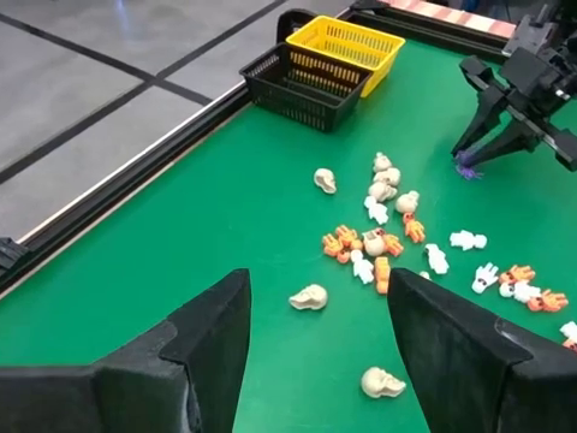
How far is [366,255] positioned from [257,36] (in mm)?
2241

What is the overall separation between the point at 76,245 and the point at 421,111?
0.478 metres

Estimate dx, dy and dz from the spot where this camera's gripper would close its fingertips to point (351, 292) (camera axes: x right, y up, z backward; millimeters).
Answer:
(51, -53, -261)

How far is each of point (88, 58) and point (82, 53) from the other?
0.075 meters

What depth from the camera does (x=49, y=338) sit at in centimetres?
33.3

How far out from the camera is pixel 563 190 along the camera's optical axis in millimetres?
468

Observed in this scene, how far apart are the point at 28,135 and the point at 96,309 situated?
1.713 metres

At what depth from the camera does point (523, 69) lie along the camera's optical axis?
16.06 inches

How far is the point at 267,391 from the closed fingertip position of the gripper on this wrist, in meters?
0.237

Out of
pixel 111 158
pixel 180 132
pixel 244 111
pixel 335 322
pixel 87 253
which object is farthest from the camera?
pixel 111 158

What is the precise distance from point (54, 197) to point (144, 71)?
91.6 centimetres

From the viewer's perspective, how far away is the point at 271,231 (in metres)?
0.415

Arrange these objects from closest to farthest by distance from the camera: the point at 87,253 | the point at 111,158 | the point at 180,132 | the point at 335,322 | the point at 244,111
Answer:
1. the point at 335,322
2. the point at 87,253
3. the point at 180,132
4. the point at 244,111
5. the point at 111,158

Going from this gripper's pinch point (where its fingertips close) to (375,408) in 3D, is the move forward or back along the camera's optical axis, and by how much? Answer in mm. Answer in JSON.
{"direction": "forward", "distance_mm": 196}

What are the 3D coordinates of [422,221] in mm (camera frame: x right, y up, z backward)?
(147, -6, -429)

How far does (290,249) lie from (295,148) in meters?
0.157

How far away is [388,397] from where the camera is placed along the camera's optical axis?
12.24 inches

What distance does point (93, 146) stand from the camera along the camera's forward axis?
165.6cm

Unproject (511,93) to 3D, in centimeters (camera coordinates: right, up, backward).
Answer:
(24.3, 13.4, -42.5)

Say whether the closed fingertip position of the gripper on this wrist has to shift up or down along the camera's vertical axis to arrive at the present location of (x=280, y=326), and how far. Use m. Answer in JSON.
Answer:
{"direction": "down", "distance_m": 0.078}

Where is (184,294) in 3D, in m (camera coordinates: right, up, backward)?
(-0.098, -0.073, -0.365)

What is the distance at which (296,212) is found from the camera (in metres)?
0.434

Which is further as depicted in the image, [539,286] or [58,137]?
[58,137]

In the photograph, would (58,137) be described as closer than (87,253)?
No

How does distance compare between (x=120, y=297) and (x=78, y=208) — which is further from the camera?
(x=78, y=208)

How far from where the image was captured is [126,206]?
0.431 m

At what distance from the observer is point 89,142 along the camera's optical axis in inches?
65.62
